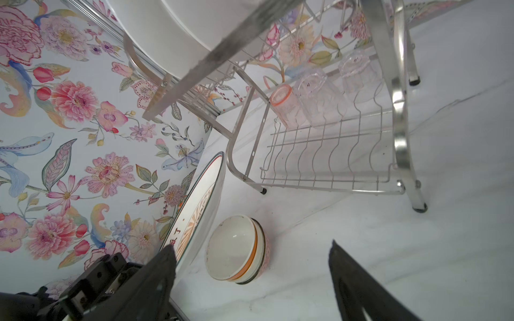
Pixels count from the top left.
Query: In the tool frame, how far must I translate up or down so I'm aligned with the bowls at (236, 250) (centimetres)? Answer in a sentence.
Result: It's 26.5 centimeters down in the gripper's frame.
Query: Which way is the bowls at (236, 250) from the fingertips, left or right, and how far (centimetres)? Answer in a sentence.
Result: It comes to 2.7 centimeters left.
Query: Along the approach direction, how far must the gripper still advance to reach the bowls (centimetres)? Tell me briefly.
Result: Estimated 19.6 centimeters.
